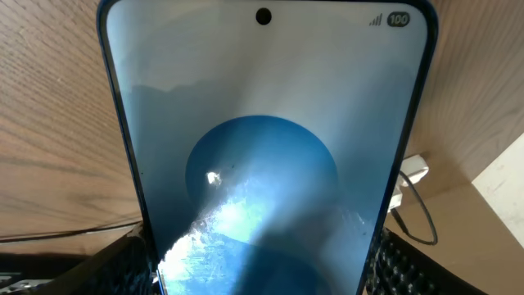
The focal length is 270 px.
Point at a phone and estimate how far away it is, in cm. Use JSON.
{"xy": [266, 88], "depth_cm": 6.8}
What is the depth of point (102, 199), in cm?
26.6
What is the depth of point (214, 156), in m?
0.076
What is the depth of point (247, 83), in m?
0.067
